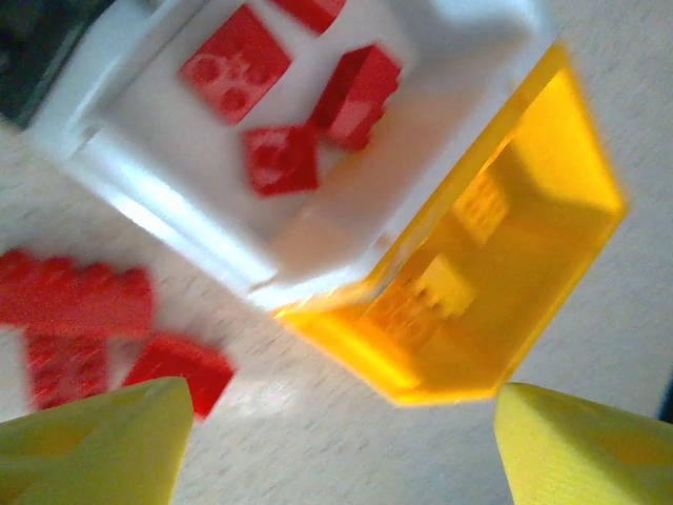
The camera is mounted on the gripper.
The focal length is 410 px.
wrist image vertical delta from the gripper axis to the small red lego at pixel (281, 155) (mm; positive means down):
-25
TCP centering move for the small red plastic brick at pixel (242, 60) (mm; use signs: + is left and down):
44, -67
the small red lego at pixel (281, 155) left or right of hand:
left
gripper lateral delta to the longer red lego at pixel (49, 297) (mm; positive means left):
117
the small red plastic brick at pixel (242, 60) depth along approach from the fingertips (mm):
127
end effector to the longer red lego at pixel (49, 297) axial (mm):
66
